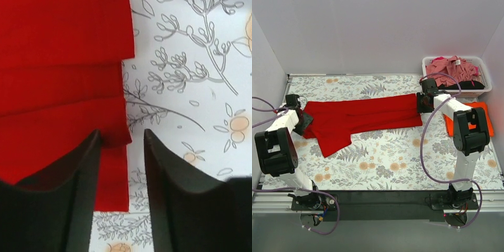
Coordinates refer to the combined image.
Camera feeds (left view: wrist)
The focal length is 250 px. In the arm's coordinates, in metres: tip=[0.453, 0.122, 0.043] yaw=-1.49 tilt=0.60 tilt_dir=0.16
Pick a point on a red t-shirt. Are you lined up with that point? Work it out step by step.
Red t-shirt: at (16, 30)
Spot straight below the gripper: (123, 122)
Error right in the picture ≈ -0.068 m
Error up in the picture ≈ 0.060 m
Picture right, in the arm's axes = (cos(yaw), sin(yaw)) = (cos(-1.49), sin(-1.49)) = (0.081, -0.997)
Picture up, in the arm's axes = (-sin(yaw), cos(yaw)) = (0.997, 0.081)
Move = error right * picture right + error up * picture up = -0.068 * (0.081, -0.997) + 0.060 * (0.997, 0.081) = (0.054, 0.073) m
Target = tip + move = (0.453, 0.122) + (0.054, 0.073) = (0.507, 0.195) m
Length of the move = sqrt(0.054^2 + 0.073^2) = 0.091 m
Lined up (within 0.02 m)? 0.091 >= 0.02, so no
